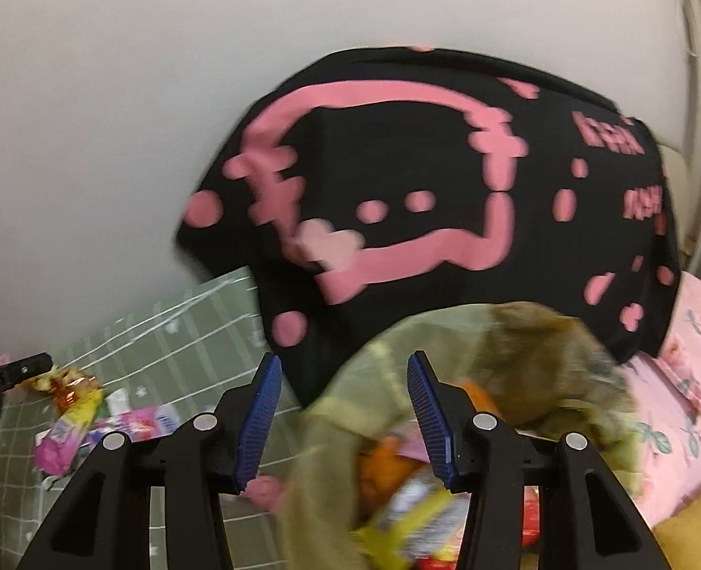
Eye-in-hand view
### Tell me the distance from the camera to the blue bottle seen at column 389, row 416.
not in the image

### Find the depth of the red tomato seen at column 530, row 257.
no red tomato visible

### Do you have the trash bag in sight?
yes

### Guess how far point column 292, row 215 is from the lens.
29.5 cm

